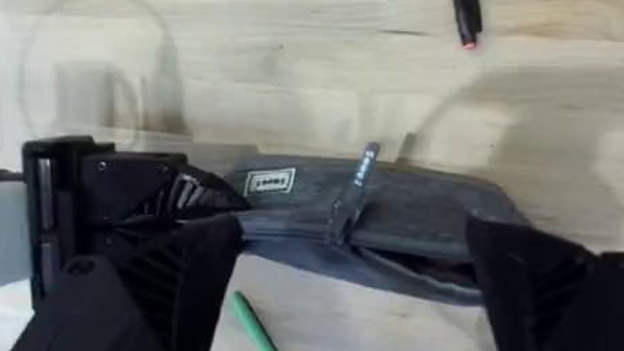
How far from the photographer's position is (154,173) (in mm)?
307

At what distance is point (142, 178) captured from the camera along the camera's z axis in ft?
1.005

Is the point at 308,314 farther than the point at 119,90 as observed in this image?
No

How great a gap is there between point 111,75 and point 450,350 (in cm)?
35.8

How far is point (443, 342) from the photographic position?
1.207ft

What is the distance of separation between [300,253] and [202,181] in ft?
0.256

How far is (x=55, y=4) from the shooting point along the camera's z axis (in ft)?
1.481

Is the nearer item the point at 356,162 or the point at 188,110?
the point at 356,162

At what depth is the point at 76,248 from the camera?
302mm

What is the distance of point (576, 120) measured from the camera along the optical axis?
0.327 metres

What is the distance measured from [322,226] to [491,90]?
15.9cm

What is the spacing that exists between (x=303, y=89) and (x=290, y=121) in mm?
27

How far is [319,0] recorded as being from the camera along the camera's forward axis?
0.377m

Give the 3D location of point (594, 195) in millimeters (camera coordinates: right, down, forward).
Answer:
(193, 13, 327)

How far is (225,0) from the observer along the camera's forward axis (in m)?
0.401

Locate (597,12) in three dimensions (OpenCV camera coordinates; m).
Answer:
(0.188, -0.107, 0.318)

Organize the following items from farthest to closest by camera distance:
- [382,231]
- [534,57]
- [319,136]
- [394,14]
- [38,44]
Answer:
1. [38,44]
2. [319,136]
3. [394,14]
4. [534,57]
5. [382,231]
